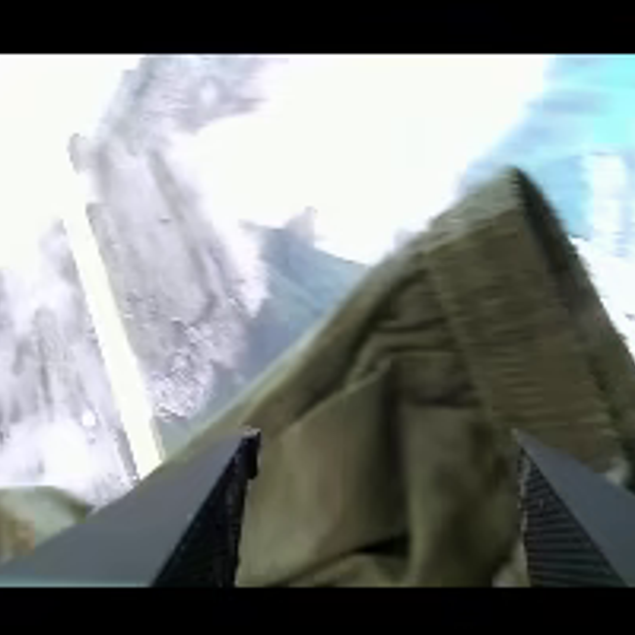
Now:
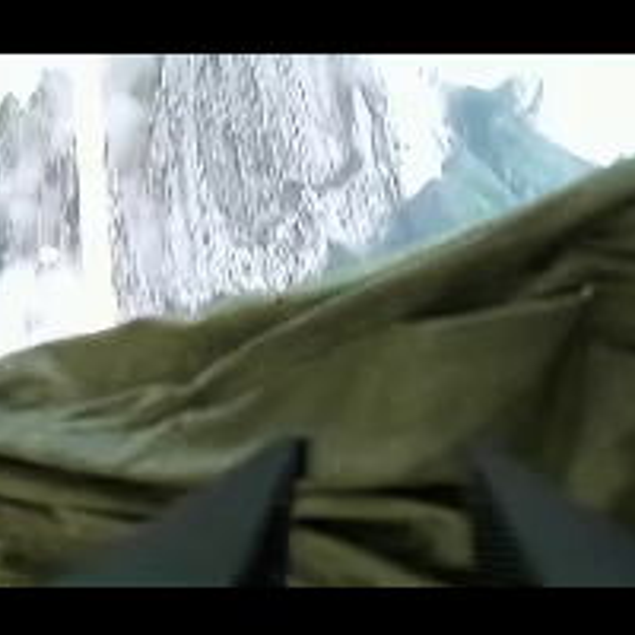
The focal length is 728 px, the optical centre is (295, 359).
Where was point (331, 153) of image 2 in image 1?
[196, 297]
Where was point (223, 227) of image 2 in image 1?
[137, 372]
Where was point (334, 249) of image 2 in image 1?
[214, 369]
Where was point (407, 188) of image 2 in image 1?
[252, 310]
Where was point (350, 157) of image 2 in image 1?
[209, 297]
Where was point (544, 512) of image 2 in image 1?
on the gripper
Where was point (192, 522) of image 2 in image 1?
on the gripper
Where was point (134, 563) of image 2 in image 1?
on the gripper
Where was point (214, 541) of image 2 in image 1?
on the gripper
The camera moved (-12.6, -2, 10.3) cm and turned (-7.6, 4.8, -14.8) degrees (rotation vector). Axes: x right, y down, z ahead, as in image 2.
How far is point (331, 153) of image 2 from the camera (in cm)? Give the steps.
Match in image 1: (196, 297)
Lens distortion: small
Without the rotation = (196, 297) rotated by (7.6, -4.8, 14.8) degrees = (163, 165)
Shift in x = 163 − 331 = -168 px
Pixels from centre = 163 − 295 = -132 px
Depth = (focal length × move right − pixels from centre × move ahead) / shift = (728 × (-12.6) − (-132) × 10.3) / (-168) = (-9172.8 − (-1359.6)) / (-168) = -7813.2 / (-168) = 46.5 cm
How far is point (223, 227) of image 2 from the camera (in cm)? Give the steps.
Match in image 1: (137, 372)
Lens distortion: small
Without the rotation = (137, 372) rotated by (7.6, -4.8, 14.8) degrees = (85, 225)
Shift in x = 85 − 223 = -138 px
Pixels from centre = 85 − 295 = -210 px
Depth = (focal length × move right − pixels from centre × move ahead) / shift = (728 × (-12.6) − (-210) × 10.3) / (-138) = (-9172.8 − (-2163)) / (-138) = -7009.8 / (-138) = 50.8 cm
